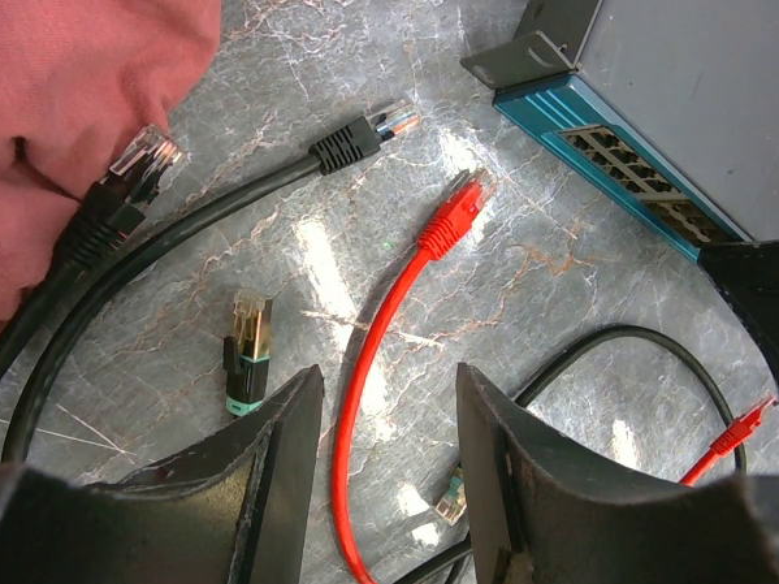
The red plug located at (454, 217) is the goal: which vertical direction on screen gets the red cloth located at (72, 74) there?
down

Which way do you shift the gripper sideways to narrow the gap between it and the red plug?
right

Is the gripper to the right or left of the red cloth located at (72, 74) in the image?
right

